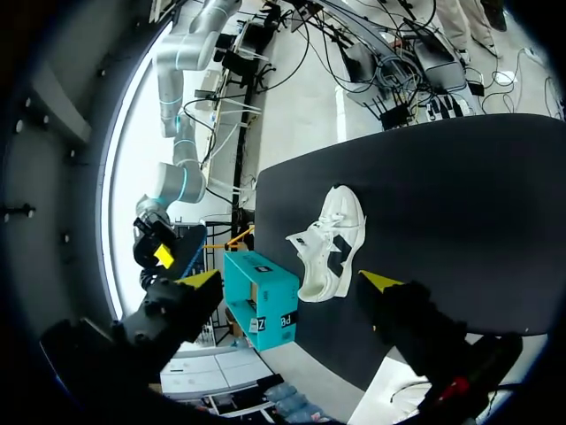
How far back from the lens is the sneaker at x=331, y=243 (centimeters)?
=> Approximately 38.3 centimeters
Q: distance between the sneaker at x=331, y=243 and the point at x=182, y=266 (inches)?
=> Approximately 11.4 inches
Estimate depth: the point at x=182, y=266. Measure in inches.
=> Approximately 9.0 inches
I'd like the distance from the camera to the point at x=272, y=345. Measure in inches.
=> Approximately 21.0 inches
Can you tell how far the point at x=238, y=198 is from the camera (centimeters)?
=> Approximately 343.8 centimeters
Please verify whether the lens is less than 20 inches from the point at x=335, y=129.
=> No
